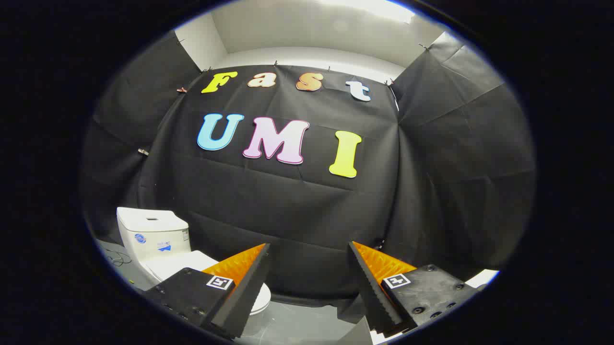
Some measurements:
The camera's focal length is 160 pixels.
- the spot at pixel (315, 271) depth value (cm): 69
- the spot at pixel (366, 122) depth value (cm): 86
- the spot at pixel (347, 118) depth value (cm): 86
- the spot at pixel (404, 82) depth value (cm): 76
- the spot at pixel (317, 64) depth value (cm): 94
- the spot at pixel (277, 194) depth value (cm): 76
